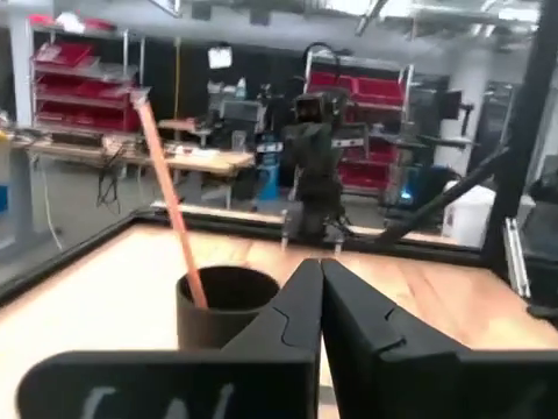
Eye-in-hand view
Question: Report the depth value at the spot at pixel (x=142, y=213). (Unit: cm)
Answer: 79.5 centimeters.

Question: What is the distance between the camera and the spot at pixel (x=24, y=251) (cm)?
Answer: 243.1 centimeters.

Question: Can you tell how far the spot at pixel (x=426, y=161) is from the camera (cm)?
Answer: 352.5 centimeters.

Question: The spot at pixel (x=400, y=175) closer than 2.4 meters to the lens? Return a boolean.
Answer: False

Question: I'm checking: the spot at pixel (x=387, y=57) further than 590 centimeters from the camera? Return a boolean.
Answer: False

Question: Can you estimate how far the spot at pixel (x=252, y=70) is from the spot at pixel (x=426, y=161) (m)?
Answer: 2.062 meters.

